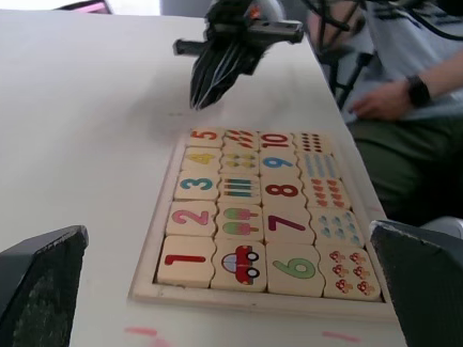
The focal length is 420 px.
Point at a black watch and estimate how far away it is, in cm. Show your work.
Location: (419, 95)
Edge pixels: (413, 75), (422, 106)
Size in pixels = √((422 - 413)² + (106 - 75)²) = 32 px
Actual size ≈ 6.8 cm
Depth = focal length · actual size / size in pixels = 420 · 6.8 / 32 = 89.2 cm
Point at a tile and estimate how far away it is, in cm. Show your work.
Location: (238, 261)
Edge pixels: (213, 263), (265, 267)
Size in pixels = √((265 - 213)² + (267 - 263)²) = 52 px
Actual size ≈ 2.7 cm
Depth = focal length · actual size / size in pixels = 420 · 2.7 / 52 = 21.8 cm
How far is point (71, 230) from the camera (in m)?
0.093
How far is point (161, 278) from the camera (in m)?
0.215
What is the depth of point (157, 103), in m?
0.414
